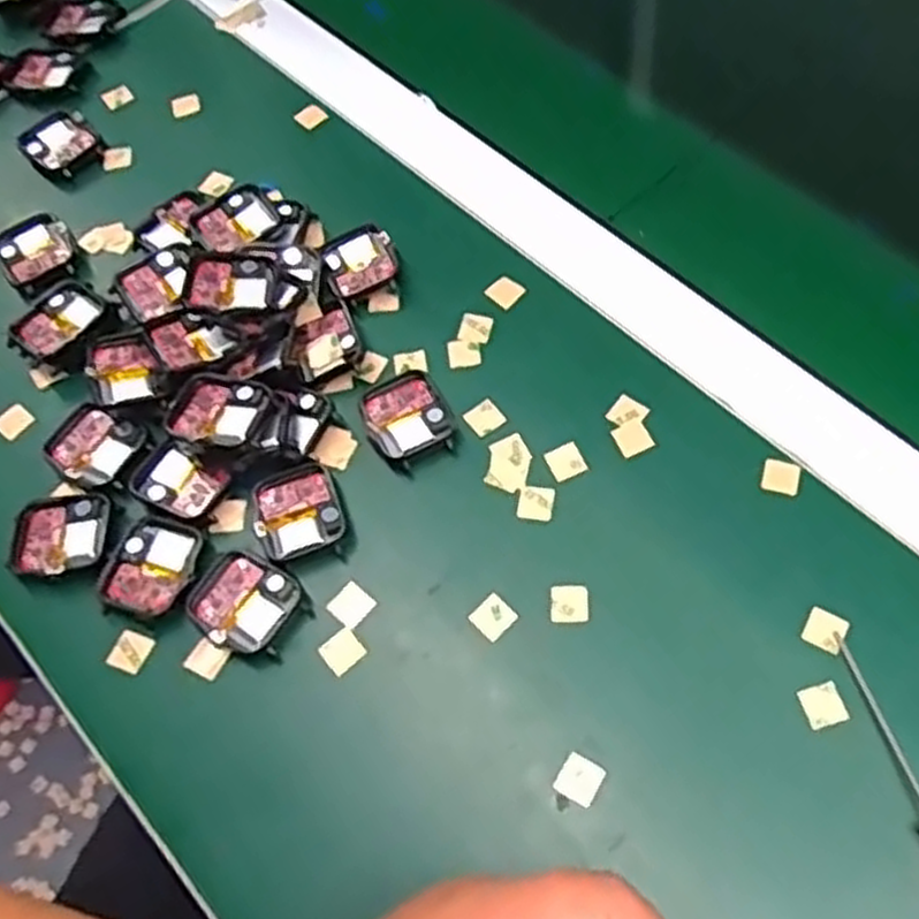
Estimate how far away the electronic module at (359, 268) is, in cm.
47.8
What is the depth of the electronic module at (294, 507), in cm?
40.8
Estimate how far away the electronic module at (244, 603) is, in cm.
39.1
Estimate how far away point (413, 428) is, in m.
0.425
